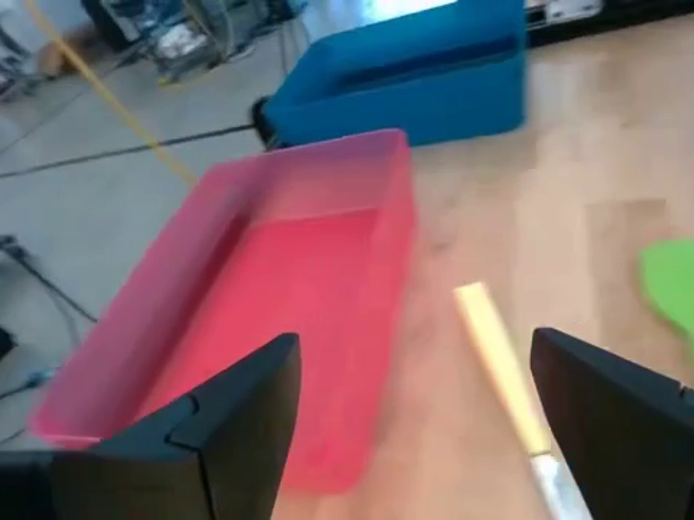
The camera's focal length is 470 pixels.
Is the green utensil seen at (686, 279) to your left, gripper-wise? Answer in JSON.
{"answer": false}

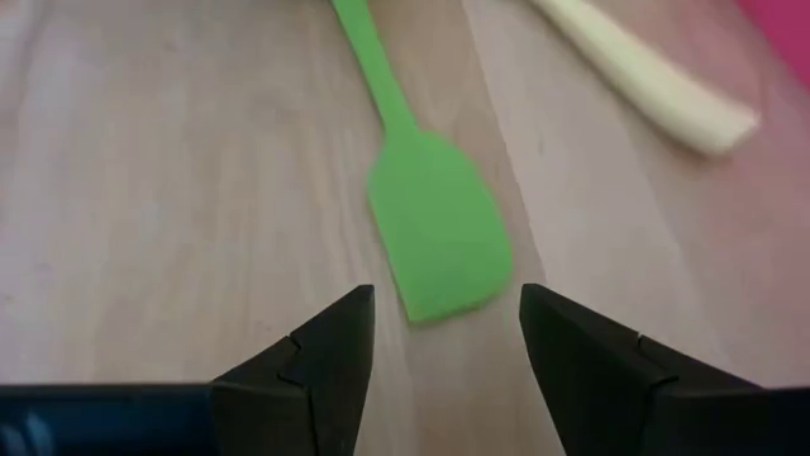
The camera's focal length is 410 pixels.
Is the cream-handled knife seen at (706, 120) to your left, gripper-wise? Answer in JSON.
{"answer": false}

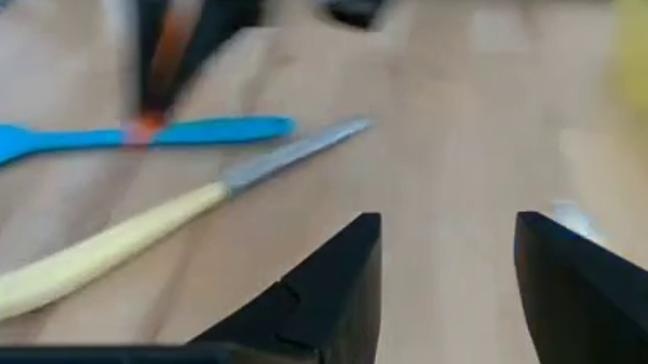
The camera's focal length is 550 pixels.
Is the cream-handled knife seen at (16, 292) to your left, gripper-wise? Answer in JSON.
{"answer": true}

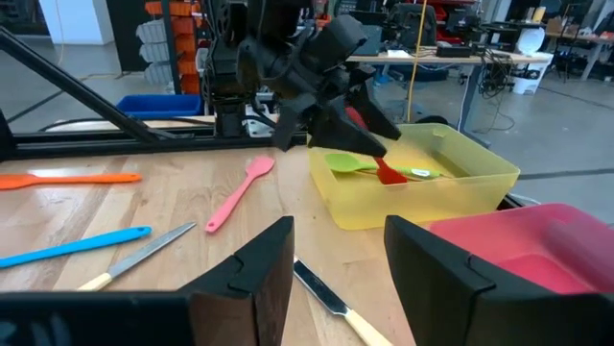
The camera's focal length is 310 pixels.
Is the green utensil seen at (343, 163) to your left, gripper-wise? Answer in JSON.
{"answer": false}

